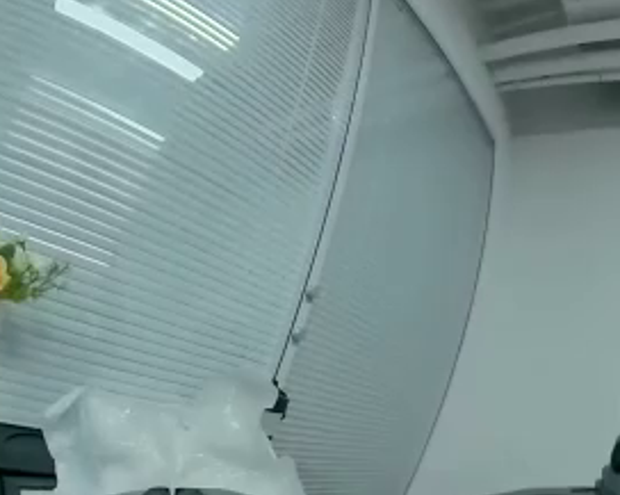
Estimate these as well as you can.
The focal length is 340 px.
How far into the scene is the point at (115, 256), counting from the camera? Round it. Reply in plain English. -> The point at (115, 256) has a depth from the camera of 21 inches.
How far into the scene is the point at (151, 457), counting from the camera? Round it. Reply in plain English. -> The point at (151, 457) has a depth from the camera of 4 inches.
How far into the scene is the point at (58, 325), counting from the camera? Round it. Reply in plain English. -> The point at (58, 325) has a depth from the camera of 18 inches.
